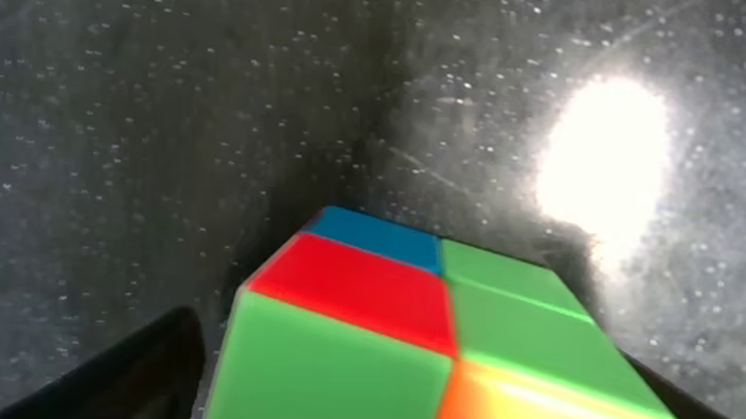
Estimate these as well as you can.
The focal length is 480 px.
Compared with the fingertips, the puzzle cube near (411,344) sits off to the side by 4 millimetres right.
The puzzle cube near (411,344) sits 58 millimetres from the camera.
